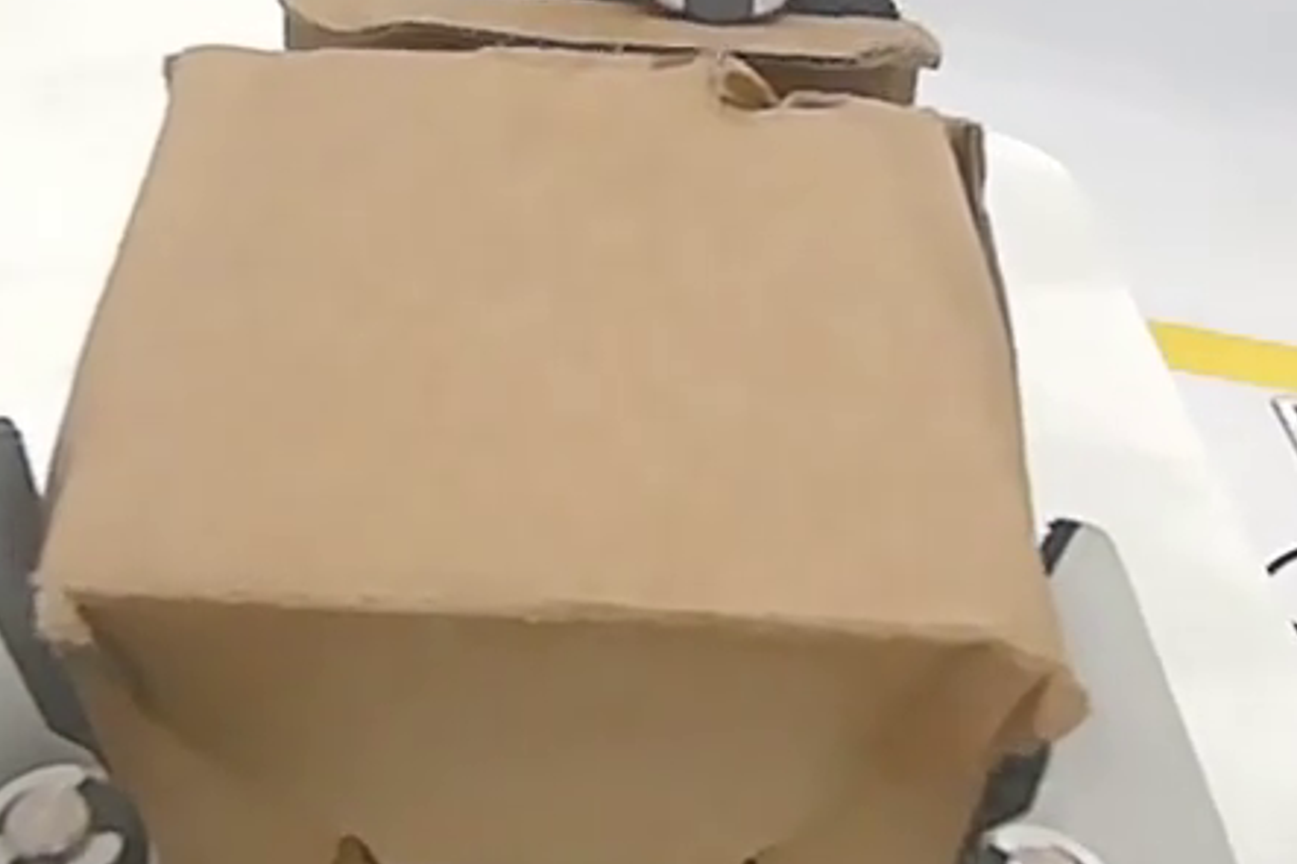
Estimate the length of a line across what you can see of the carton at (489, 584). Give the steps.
Physical size ≈ 6.8 cm
Edges: (36, 572), (1052, 599)
Apparent size = sqrt((1052 - 36)^2 + (599 - 572)^2) = 1016 px
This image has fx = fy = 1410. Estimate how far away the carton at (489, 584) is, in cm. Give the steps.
Distance from the camera = focal length * physical size / apparent size = 1410 * 6.8 / 1016 = 9.4 cm
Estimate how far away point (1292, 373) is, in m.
1.702
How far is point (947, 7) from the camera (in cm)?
236.6
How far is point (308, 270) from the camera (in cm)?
11.1
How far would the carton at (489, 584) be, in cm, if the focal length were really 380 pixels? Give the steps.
Distance from the camera = focal length * physical size / apparent size = 380 * 6.8 / 1016 = 2.5 cm
